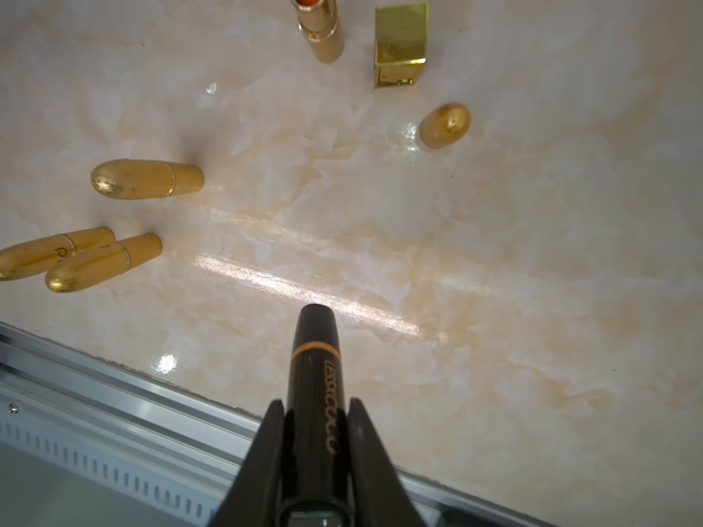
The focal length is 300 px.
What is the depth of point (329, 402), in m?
0.084
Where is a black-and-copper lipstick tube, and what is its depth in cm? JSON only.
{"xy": [314, 467], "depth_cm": 6.9}
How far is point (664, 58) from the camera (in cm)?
14.4
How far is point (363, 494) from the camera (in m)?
0.063
